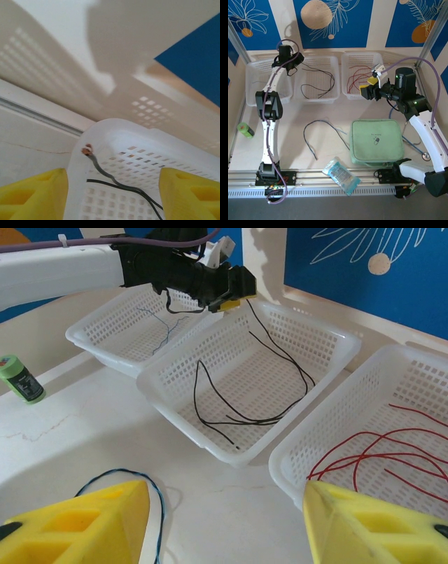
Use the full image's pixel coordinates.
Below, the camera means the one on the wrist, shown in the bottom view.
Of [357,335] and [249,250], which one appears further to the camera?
[249,250]

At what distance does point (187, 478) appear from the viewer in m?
0.46

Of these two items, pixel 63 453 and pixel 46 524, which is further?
pixel 63 453

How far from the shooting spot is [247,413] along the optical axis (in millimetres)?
532

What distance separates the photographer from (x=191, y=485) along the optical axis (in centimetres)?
45.1

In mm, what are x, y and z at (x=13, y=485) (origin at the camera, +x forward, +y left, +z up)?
(485, 373, -159)

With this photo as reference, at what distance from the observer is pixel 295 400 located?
1.773 ft

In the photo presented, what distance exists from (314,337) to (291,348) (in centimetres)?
6.4

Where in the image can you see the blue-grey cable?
[162, 509]

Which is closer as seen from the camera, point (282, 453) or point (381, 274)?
point (282, 453)

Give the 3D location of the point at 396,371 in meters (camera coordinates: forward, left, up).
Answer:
(0.481, -0.305, 0.043)

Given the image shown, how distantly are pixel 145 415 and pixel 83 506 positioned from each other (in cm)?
50.4

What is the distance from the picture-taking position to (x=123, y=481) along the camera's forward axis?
46.8 cm

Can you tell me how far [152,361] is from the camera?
516 mm

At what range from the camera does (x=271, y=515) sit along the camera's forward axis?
406mm

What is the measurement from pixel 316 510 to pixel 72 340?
0.64 metres

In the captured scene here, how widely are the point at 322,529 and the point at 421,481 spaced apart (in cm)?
43.9

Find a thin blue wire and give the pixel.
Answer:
[169, 332]

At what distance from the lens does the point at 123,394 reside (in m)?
0.61
